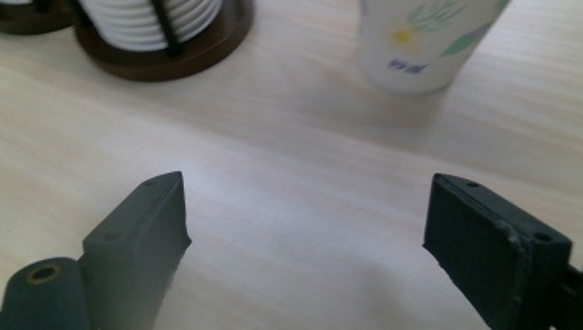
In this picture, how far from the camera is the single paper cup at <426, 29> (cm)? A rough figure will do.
It's 14cm away.
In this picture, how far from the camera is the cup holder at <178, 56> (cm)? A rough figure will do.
It's 18cm away.
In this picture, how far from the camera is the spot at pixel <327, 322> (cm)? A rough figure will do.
It's 13cm away.
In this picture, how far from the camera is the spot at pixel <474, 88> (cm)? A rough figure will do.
It's 18cm away.
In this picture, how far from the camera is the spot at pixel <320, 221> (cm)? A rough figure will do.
It's 15cm away.
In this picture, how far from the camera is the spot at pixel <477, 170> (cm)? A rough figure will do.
It's 15cm away.
